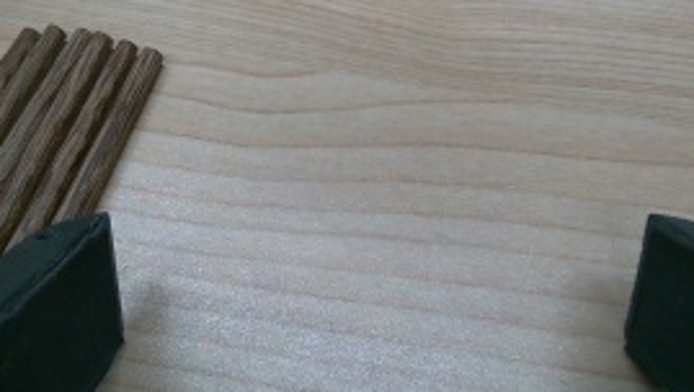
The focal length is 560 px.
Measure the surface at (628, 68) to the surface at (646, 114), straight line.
13 millimeters.
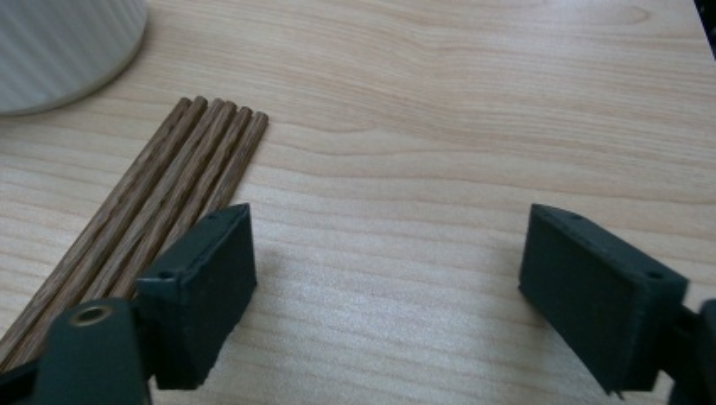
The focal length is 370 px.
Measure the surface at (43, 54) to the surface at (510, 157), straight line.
156 millimeters.
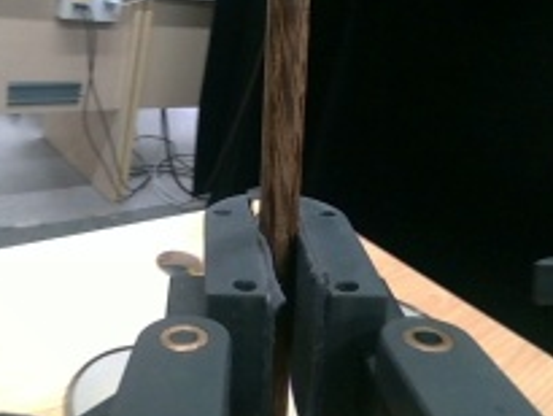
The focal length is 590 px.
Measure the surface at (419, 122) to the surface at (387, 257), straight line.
850 millimeters.
